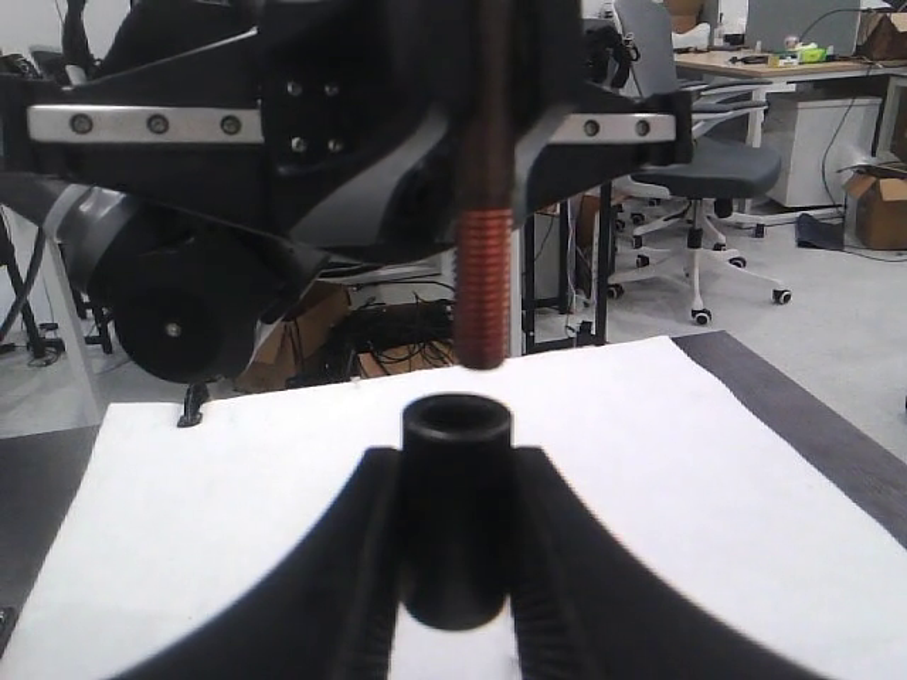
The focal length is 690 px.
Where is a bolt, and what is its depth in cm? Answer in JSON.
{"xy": [481, 282], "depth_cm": 11.6}
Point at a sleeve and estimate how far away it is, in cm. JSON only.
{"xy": [455, 519], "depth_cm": 10.3}
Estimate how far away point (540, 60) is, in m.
0.10
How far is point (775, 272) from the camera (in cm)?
284.6
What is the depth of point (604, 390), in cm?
69.4
